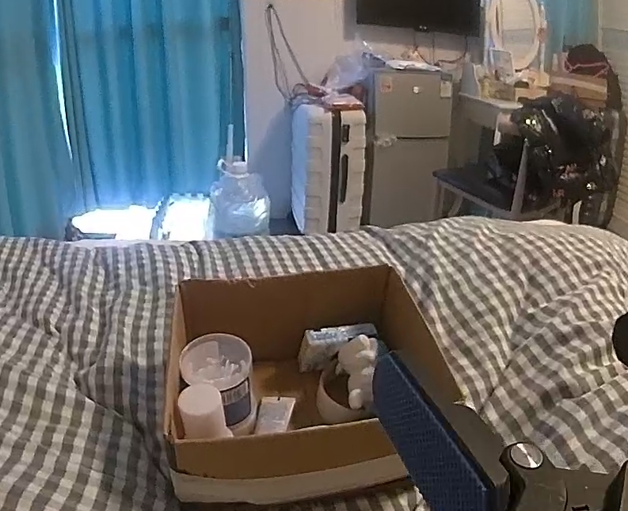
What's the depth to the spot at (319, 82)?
232.6 cm
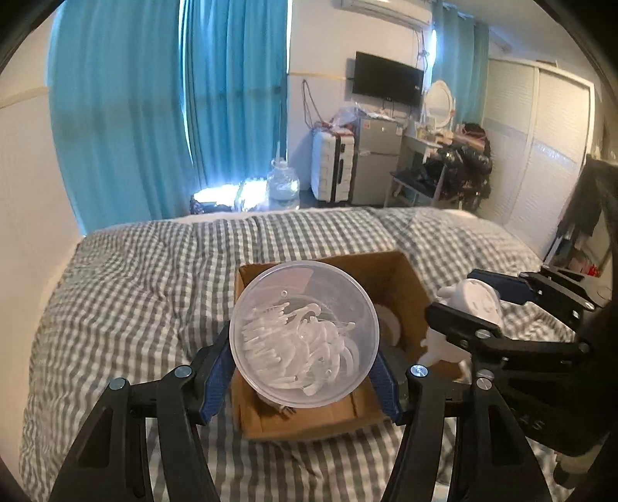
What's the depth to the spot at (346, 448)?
21.6 cm
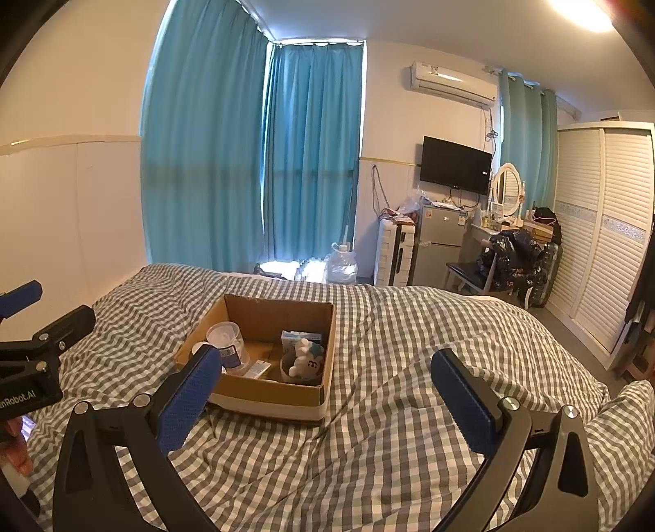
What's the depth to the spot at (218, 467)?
23.6 cm
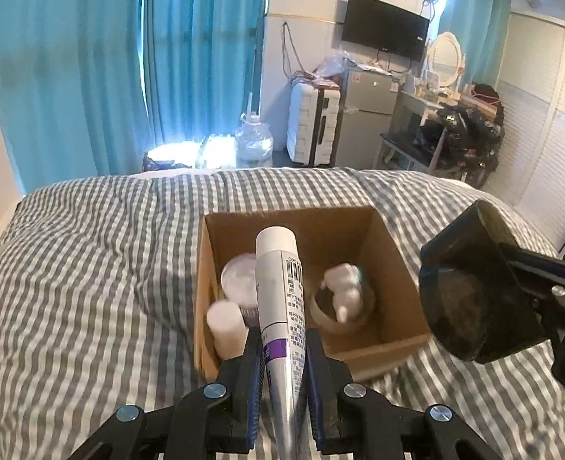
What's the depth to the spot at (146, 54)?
166.3 cm
